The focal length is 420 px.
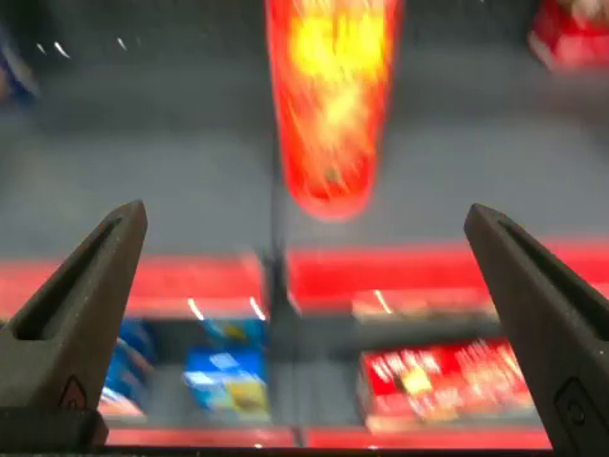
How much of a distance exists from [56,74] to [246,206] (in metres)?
0.33

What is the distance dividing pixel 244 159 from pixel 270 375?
1.168 feet

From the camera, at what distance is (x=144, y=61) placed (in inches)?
18.31

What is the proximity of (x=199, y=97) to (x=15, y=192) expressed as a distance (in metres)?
0.19

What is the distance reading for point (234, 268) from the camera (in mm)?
283

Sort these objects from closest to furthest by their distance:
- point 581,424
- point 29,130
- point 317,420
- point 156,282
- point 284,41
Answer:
point 581,424
point 284,41
point 156,282
point 29,130
point 317,420

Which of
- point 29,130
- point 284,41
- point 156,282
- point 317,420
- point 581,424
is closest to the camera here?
point 581,424

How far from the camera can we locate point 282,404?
557 mm

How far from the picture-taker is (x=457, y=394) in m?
0.50

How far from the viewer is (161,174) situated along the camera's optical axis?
0.34 m

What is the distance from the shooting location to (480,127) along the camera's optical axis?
35.6cm

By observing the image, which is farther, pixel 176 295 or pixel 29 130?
pixel 29 130

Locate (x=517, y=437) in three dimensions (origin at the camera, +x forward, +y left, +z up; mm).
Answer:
(547, -272, -269)

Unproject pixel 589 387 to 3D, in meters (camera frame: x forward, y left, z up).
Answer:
(0.077, -0.051, -0.029)

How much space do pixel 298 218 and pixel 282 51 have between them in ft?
0.38

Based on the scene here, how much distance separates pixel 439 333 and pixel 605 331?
56.1cm

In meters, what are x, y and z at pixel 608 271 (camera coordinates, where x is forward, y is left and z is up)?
(0.282, -0.198, -0.028)

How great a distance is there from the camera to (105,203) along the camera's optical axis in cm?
32.2

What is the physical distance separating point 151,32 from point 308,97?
0.33 m

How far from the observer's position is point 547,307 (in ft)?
0.29

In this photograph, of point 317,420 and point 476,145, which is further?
point 317,420

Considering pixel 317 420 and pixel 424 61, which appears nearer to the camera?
pixel 424 61

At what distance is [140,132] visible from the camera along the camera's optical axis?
37.9cm
